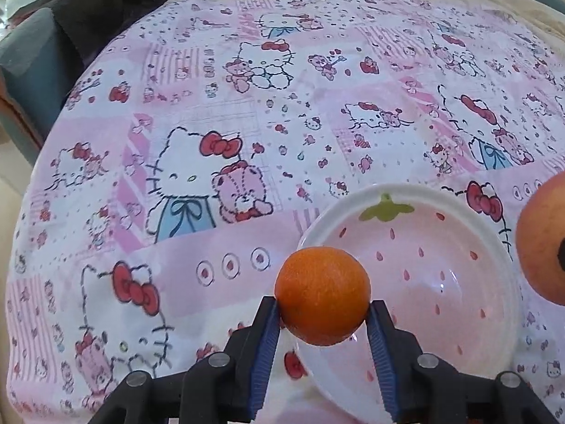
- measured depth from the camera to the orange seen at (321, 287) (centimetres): 11
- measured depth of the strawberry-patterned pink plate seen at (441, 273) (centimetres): 23
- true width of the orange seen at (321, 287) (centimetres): 4
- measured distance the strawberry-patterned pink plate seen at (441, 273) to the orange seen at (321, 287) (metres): 0.16
